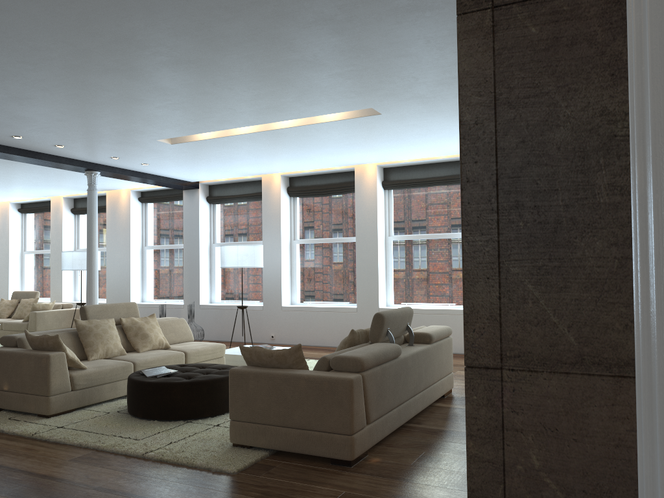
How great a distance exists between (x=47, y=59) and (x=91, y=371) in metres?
2.84

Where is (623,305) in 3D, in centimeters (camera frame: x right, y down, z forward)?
(73, 14, 145)

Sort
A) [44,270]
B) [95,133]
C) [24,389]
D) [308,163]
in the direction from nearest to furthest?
[24,389] < [95,133] < [308,163] < [44,270]

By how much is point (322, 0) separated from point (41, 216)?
12.1 metres

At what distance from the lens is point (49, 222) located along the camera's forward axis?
1349 cm

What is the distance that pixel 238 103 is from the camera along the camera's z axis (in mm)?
5813

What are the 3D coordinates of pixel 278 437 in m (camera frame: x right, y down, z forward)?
(-0.37, 1.31, 4.00)

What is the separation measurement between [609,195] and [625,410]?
0.54m

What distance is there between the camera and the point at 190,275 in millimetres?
11067

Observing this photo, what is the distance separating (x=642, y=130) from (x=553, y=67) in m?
1.29

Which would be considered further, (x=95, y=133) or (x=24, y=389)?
(x=95, y=133)

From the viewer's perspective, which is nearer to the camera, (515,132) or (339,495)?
(515,132)

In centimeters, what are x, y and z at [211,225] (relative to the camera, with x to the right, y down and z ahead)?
(-237, -46, 1129)

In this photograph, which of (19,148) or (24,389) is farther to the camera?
(19,148)

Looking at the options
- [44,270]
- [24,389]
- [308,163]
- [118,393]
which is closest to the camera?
[24,389]

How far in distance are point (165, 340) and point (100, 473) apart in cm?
322

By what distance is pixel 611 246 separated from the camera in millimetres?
1463

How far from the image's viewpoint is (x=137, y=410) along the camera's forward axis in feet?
16.5

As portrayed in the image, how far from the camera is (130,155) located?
27.2 ft

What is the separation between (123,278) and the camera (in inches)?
467

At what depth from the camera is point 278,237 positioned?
33.5ft

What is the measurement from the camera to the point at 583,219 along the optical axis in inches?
58.8

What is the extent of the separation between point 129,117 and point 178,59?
1.96m
